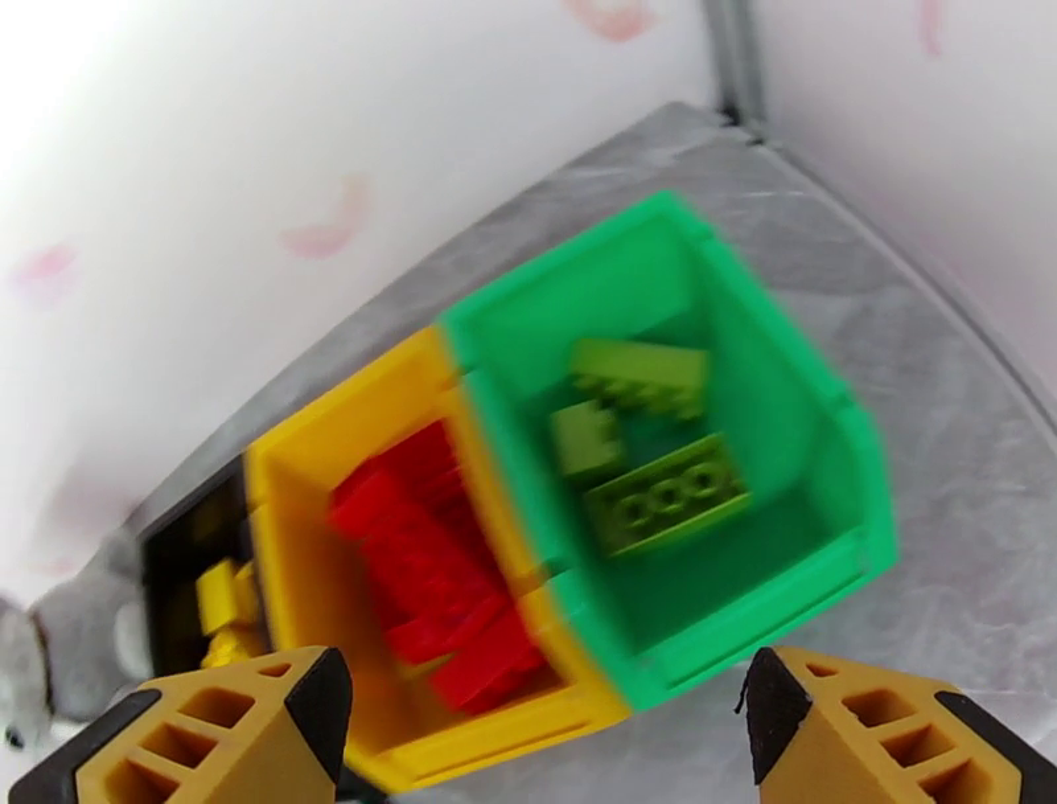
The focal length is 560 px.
How wide does the hand have to open to take the lime-green studded plastic brick at (x=654, y=378)?

0.030m wide.

What's the camera depth reading for the green open-top plastic bin at (x=666, y=618)?

That's 0.228m.

Camera distance of the lime-green studded plastic brick at (x=654, y=378)?

That's 0.243m.

The length of the lime-green studded plastic brick at (x=654, y=378) is what?

Around 0.061m long.

